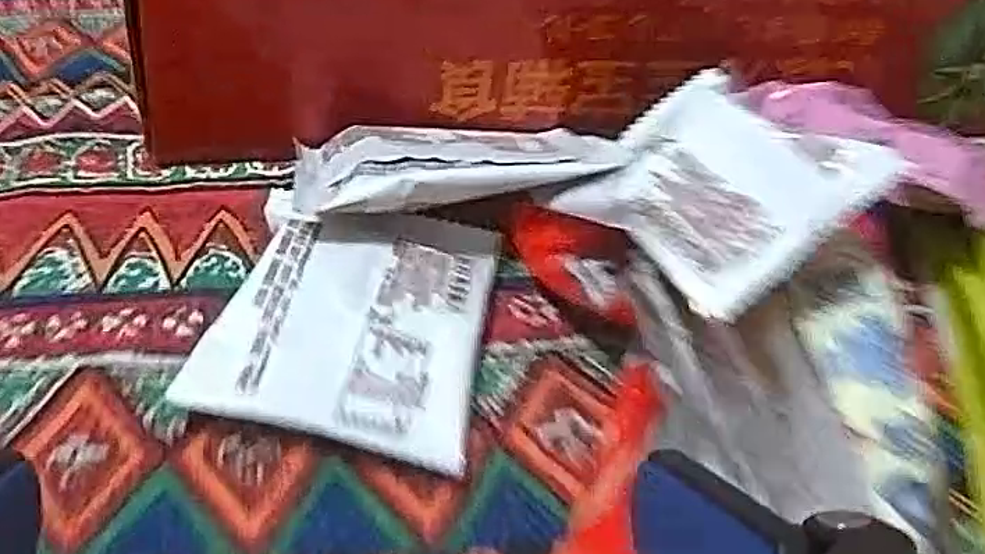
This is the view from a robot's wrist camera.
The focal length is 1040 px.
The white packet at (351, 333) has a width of 5.7 centimeters.
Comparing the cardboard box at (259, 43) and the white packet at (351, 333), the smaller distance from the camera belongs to the white packet.
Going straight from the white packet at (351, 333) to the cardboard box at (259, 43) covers 9.6 centimeters.
